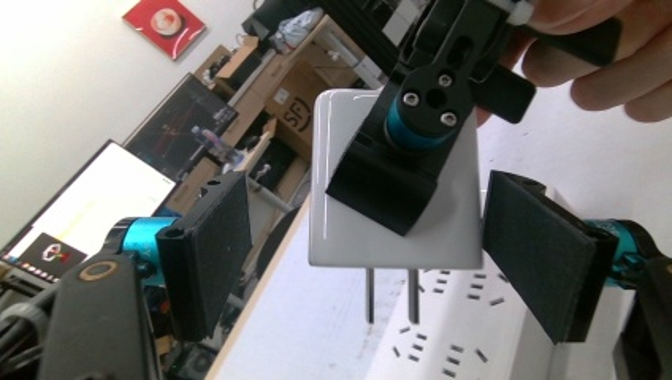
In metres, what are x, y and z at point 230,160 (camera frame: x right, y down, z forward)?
(-0.504, -0.135, 1.660)

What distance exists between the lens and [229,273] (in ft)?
0.284

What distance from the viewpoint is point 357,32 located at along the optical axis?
1.373 meters

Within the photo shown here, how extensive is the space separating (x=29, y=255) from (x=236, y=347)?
1.382 metres

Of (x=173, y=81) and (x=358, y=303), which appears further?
(x=173, y=81)

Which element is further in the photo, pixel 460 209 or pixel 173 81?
pixel 173 81

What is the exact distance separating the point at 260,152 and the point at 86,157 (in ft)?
6.057

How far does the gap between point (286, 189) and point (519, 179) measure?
2.712 m

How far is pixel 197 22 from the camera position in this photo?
3035 millimetres

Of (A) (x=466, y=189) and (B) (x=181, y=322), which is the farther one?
(A) (x=466, y=189)

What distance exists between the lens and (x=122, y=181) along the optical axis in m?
1.545

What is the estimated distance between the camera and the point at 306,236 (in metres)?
0.482

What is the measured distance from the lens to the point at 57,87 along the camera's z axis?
252.9cm

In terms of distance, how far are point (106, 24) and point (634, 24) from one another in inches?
136.05

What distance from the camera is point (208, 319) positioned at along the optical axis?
74 mm

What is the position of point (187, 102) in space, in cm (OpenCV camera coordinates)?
(-75.9, -44.7, 176.5)

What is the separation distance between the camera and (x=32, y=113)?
2448mm

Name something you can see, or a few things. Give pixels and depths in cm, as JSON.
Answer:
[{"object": "white multi-socket power strip", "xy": [466, 333], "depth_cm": 18.0}]
